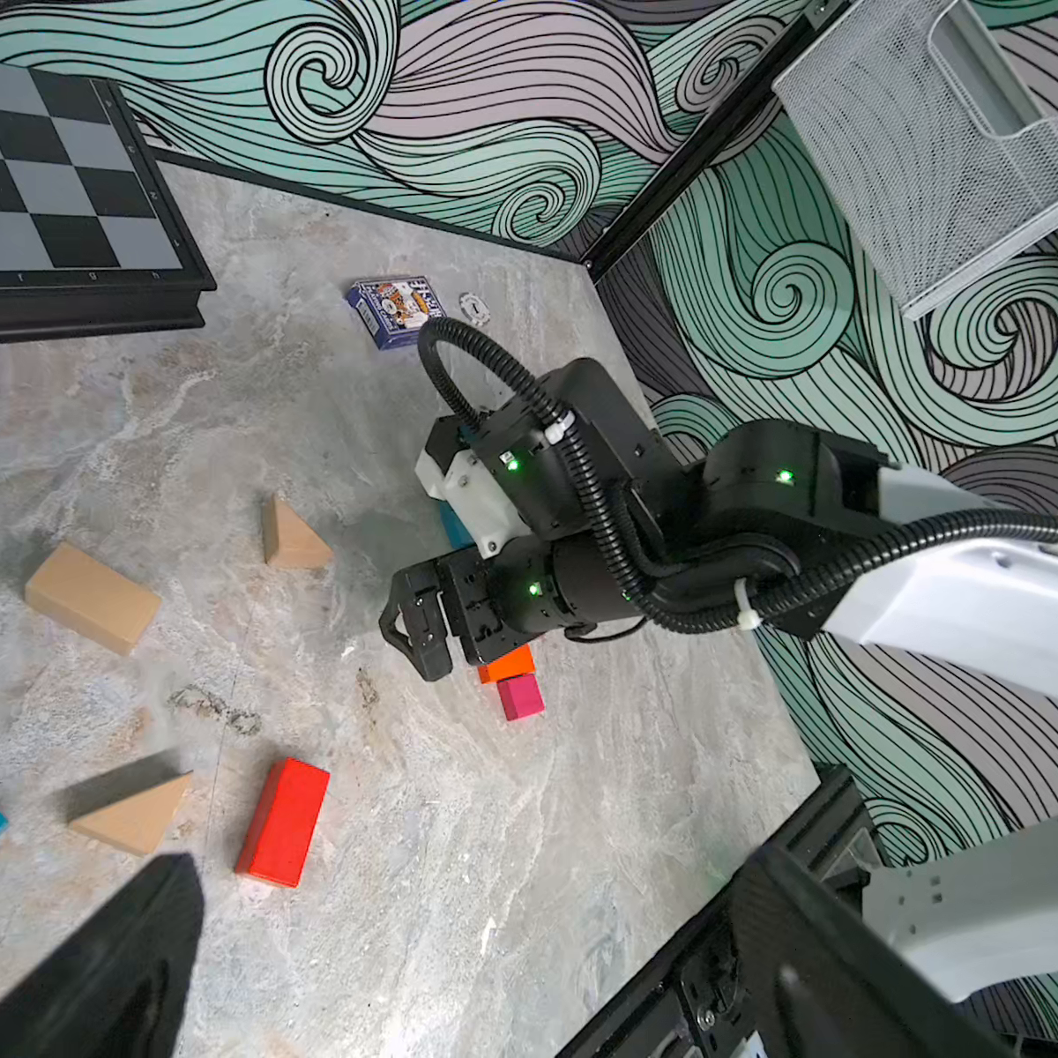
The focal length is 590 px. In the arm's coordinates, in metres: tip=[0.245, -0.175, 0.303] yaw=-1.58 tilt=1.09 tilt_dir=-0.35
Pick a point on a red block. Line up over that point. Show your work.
Red block: at (284, 821)
Where the gripper would land: (163, 897)
Offset right in the picture ~ 0.050 m
Offset up in the picture ~ 0.034 m
Picture right, in the arm's axes = (cos(yaw), sin(yaw)) = (cos(-1.58), sin(-1.58)) = (-0.009, -1.000)
Picture up, in the arm's axes = (-sin(yaw), cos(yaw)) = (1.000, -0.009)
Move = offset right * picture right + offset up * picture up = 0.050 * (-0.009, -1.000) + 0.034 * (1.000, -0.009) = (0.034, -0.050) m
Target = tip + move = (0.245, -0.175) + (0.034, -0.050) = (0.279, -0.225) m
Distance to move = sqrt(0.034**2 + (-0.050)**2) = 0.060 m
Lined up already (within 0.02 m)? 0.060 >= 0.02, so no
